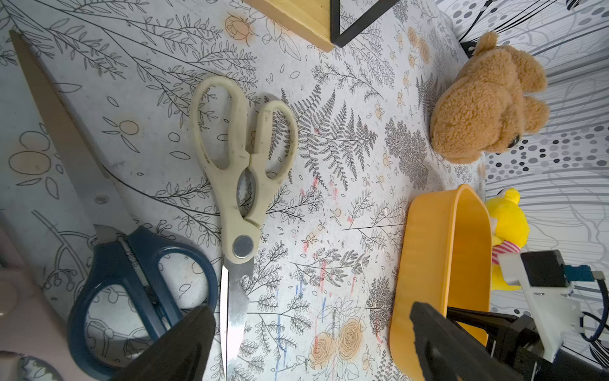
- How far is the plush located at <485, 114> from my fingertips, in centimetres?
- About 35.1 cm.
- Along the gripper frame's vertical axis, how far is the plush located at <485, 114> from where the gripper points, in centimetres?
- The up/down offset of the plush located at <485, 114> from the tool axis, in gripper coordinates, is 4.4 cm up.
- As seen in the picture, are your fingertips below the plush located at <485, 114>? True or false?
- True.
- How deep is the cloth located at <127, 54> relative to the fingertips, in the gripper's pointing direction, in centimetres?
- Still 8.4 cm.
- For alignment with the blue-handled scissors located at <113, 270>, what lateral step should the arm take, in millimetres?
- For the blue-handled scissors located at <113, 270>: 99 mm to the left.
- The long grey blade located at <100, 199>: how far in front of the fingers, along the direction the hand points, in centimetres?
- 3.6 cm more.
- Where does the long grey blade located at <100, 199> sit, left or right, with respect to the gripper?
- That's left.
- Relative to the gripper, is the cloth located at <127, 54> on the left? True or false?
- true
